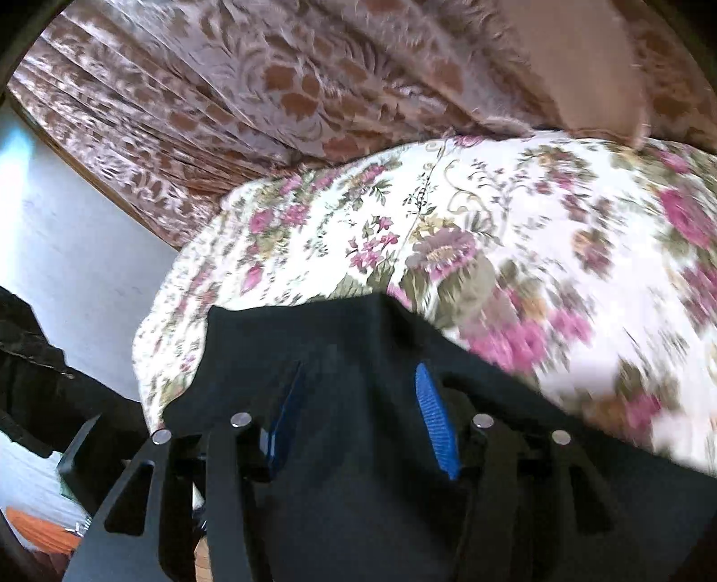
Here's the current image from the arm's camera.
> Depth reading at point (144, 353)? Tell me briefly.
About 576 mm.
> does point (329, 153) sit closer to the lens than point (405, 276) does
no
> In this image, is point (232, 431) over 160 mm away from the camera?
no
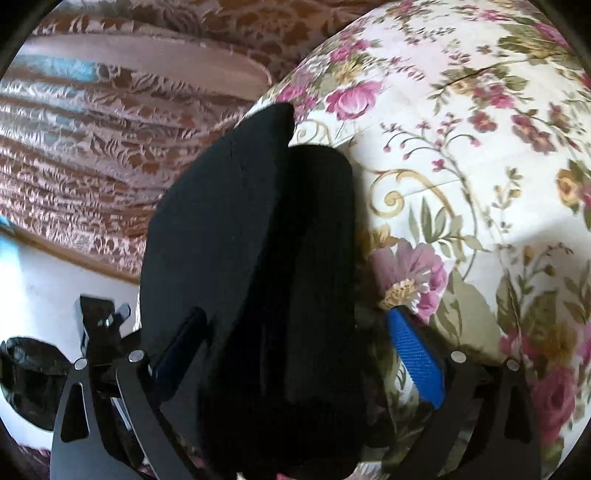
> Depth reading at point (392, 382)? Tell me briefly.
About 87 mm.
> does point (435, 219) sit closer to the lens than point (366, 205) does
yes
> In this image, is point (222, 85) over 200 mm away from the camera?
yes
